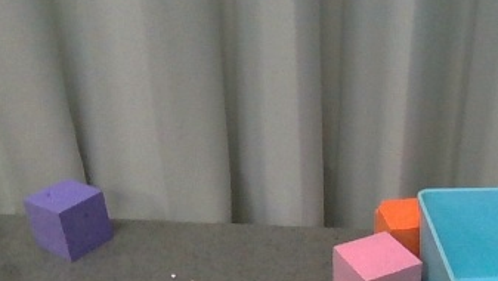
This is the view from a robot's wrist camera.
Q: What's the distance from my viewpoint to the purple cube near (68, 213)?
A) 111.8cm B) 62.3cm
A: B) 62.3cm
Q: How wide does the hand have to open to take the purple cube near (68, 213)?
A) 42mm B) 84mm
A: B) 84mm
